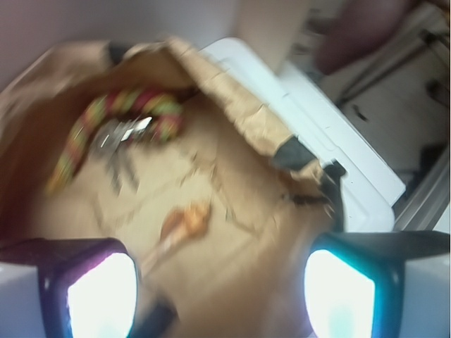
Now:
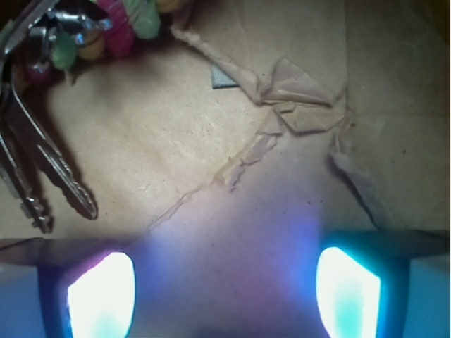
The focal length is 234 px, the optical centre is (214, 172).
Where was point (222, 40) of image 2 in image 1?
[182, 145]
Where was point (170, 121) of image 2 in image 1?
[164, 164]
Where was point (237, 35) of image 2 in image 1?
[187, 144]
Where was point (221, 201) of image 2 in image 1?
[175, 188]
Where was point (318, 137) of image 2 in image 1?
[204, 175]
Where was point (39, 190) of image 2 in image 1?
[117, 178]
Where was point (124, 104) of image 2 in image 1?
[151, 157]
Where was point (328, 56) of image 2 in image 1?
[210, 154]
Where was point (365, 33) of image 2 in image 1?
[221, 149]
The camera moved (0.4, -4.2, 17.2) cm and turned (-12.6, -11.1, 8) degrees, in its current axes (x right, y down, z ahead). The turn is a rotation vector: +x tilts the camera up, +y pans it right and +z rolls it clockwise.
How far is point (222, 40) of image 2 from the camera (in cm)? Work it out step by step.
Match in image 1: (182, 145)
Lens distortion: small
Without the rotation = (182, 145) rotated by (12.6, 11.1, -8) degrees = (220, 93)
Disparity in y = 93 − 40 = 53 px
Pixels from centre = 93 − 172 = -79 px
Depth = (focal length × move down − pixels from centre × move ahead) / disparity = (234 × (-4.2) − (-79) × 17.2) / 53 = (-982.8 − (-1358.8)) / 53 = 376 / 53 = 7.1 cm
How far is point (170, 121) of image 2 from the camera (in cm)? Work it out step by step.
Match in image 1: (164, 164)
Lens distortion: small
Without the rotation = (164, 164) rotated by (12.6, 11.1, -8) degrees = (205, 116)
Disparity in x = 205 − 170 = 35 px
Pixels from centre = 205 − 214 = -9 px
Depth = (focal length × move right − pixels from centre × move ahead) / disparity = (234 × 0.4 − (-9) × 17.2) / 35 = (93.6 − (-154.8)) / 35 = 248.4 / 35 = 7.1 cm
